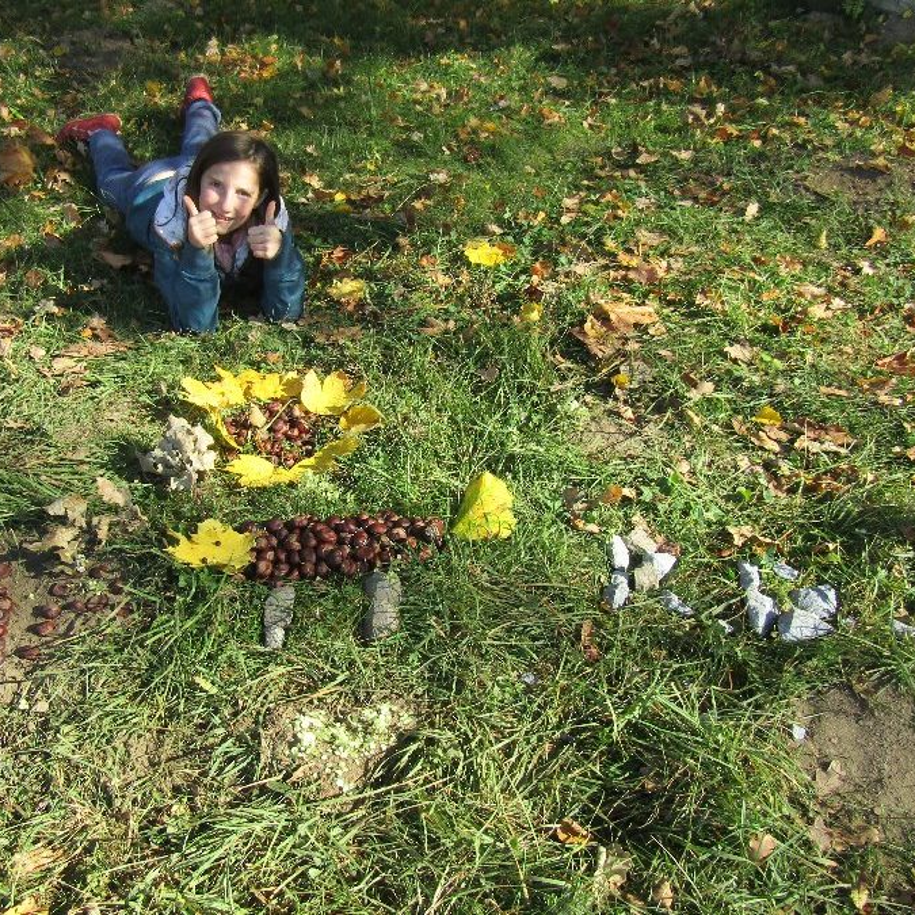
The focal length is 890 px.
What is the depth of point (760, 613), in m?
2.934
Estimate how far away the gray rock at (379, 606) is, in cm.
292.2
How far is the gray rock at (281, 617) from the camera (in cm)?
290.8
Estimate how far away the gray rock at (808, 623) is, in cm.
290.4
